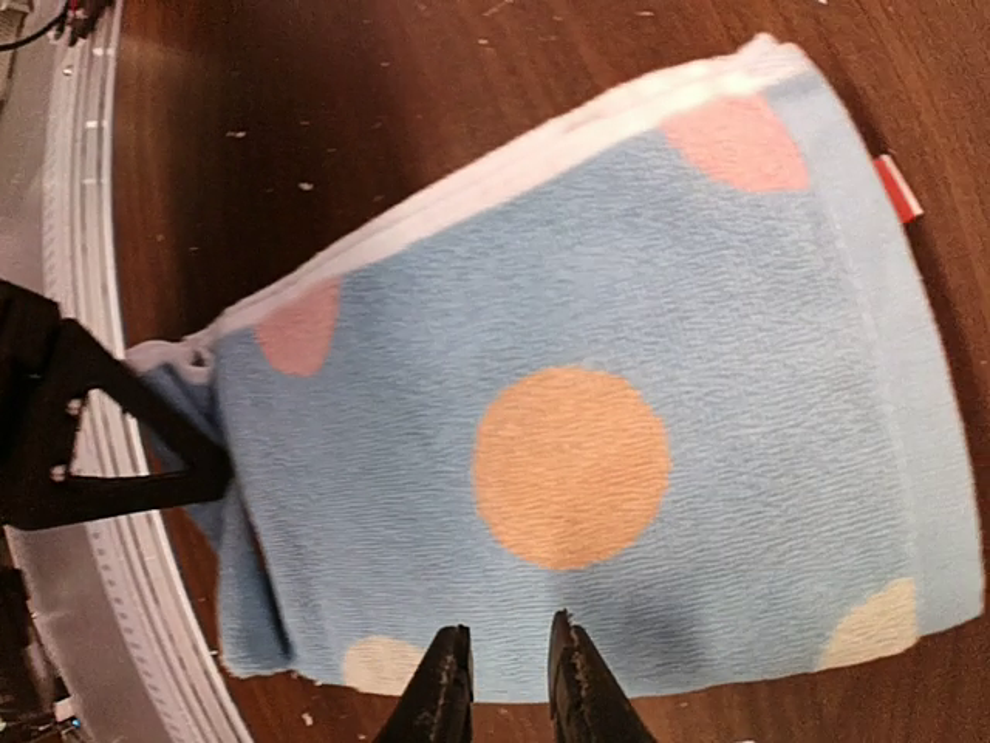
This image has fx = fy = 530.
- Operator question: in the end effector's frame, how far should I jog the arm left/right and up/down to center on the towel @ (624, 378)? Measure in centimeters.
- Shift 2.4 cm to the right and 4.2 cm up.
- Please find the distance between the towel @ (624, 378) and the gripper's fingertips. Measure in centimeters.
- Around 6.0 cm to the towel @ (624, 378).
